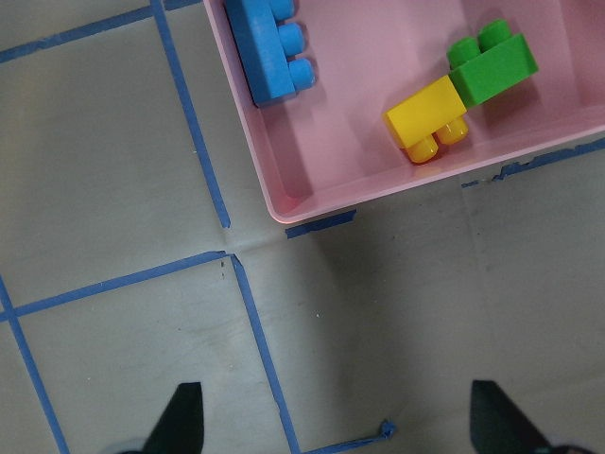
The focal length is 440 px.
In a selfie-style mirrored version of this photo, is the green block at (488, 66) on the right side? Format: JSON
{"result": "no"}
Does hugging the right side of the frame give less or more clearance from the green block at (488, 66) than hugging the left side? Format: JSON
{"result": "less"}
